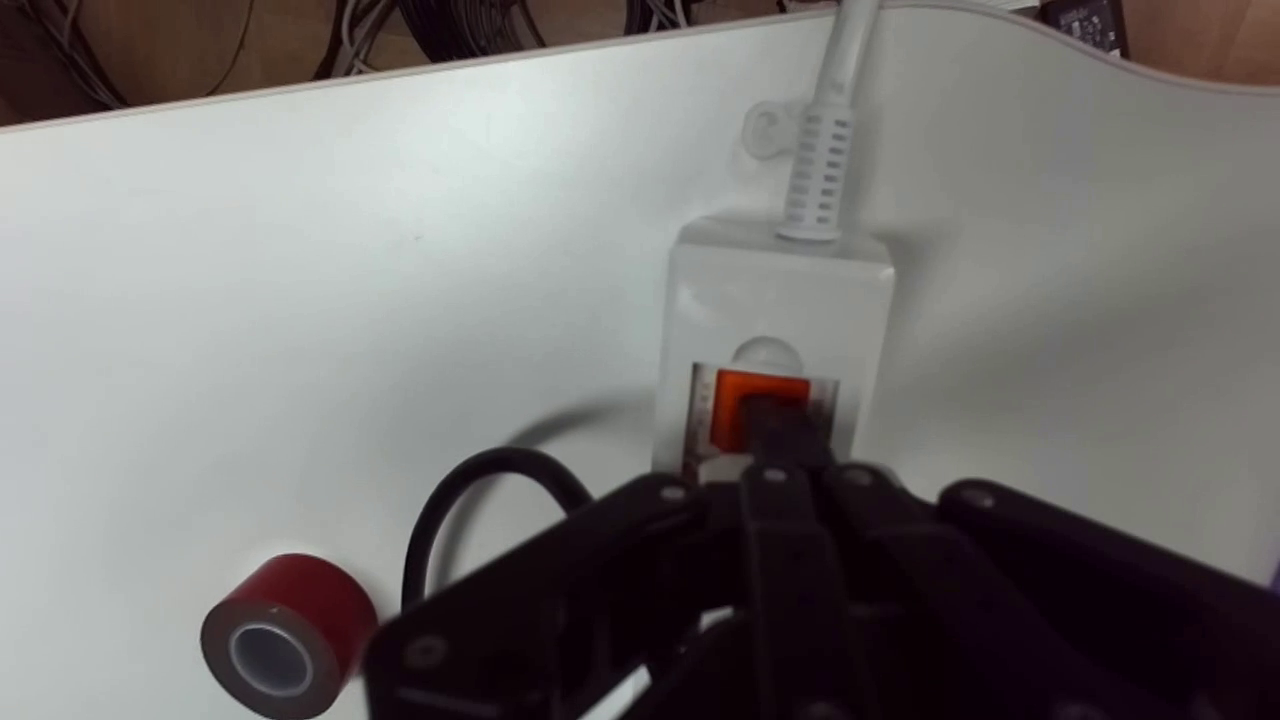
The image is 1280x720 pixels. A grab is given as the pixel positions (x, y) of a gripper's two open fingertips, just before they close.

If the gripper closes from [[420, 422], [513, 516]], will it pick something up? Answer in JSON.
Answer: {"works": true}

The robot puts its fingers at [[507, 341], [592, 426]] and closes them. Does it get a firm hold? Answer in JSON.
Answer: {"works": false, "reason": "slips"}

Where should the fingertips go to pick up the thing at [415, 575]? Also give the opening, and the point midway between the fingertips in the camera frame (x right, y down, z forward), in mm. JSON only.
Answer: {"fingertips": [[421, 448], [491, 514]], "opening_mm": 30, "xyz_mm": [-59, 37, 230]}

